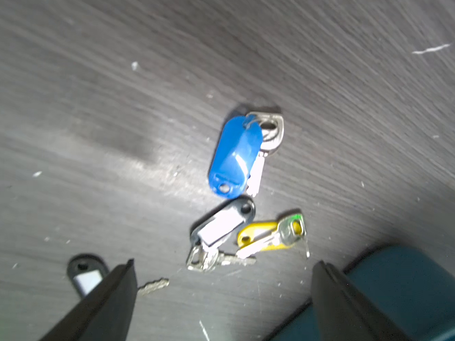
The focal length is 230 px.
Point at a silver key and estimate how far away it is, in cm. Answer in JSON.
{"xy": [290, 232], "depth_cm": 16.7}
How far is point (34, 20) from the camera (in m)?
0.091
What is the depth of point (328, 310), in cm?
8.2
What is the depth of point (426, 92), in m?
0.142
